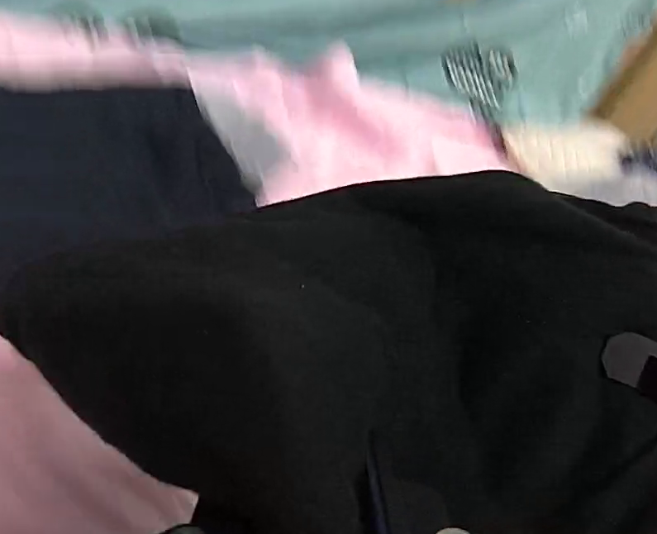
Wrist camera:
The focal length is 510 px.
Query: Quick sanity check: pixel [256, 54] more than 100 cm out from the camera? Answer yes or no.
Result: No
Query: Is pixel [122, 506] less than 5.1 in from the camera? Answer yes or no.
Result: No
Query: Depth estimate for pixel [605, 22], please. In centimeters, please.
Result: It's about 75.1 cm away.
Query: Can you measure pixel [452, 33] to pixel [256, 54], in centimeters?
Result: That's roughly 30.5 cm.
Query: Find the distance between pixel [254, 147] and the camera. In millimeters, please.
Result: 331 mm or so.
